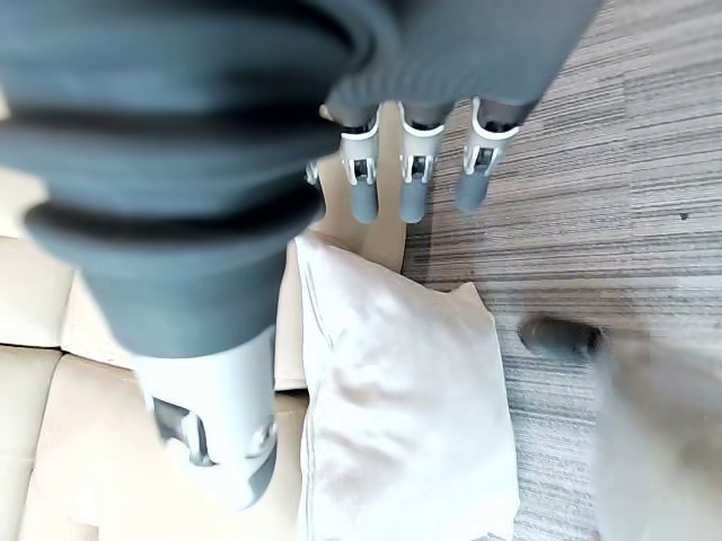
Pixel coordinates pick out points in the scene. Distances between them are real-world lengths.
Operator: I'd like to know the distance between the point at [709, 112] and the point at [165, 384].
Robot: 31.3 inches
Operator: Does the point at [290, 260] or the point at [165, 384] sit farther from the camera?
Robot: the point at [290, 260]
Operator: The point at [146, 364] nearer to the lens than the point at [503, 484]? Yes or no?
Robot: yes
